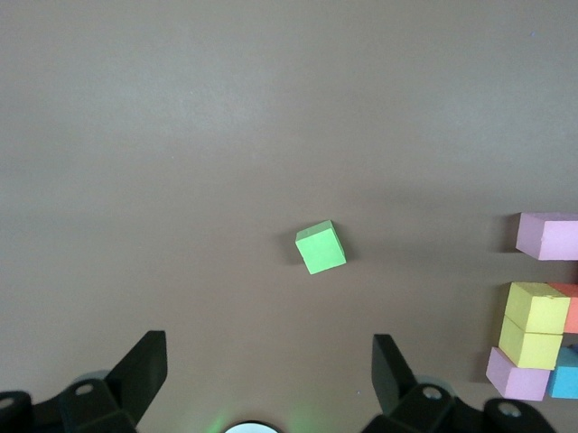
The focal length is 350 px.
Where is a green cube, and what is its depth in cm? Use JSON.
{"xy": [320, 247], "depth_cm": 53.5}
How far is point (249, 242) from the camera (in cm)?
60.0
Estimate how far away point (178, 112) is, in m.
0.557
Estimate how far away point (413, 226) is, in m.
0.582
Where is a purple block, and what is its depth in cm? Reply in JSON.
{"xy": [546, 234], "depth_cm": 51.4}
